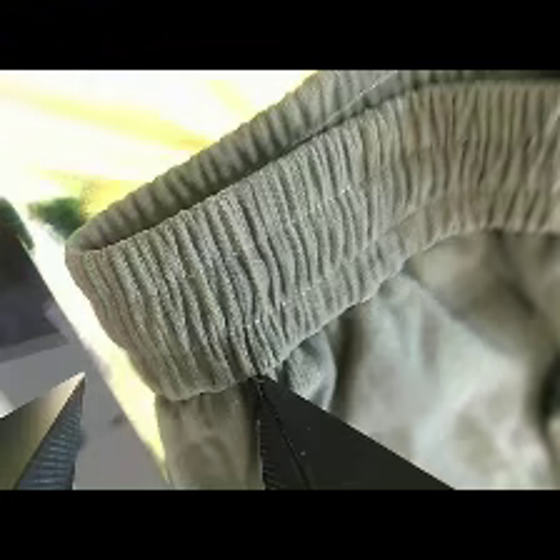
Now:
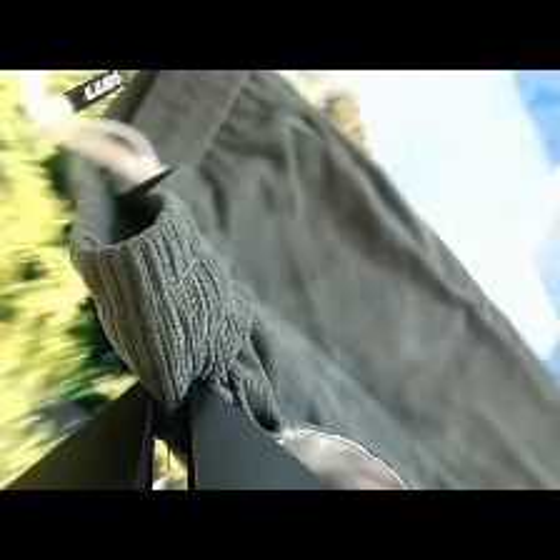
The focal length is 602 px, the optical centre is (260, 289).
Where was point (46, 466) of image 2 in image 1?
on the gripper
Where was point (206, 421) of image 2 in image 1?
on the gripper
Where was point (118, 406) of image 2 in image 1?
on the gripper
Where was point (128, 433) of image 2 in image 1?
on the gripper
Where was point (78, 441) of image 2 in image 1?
on the gripper
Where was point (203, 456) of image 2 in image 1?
on the gripper
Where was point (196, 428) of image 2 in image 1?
on the gripper
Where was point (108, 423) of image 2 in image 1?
on the gripper
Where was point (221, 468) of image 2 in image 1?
on the gripper
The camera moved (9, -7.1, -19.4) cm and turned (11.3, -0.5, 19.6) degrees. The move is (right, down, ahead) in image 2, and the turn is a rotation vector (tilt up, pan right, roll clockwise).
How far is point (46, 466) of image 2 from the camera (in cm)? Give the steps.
Same point in image 1: it moves with the camera, so can't triangulate
Depth: about 10.5 cm
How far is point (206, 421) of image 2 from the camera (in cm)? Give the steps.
Same point in image 1: it moves with the camera, so can't triangulate
Depth: about 12.8 cm
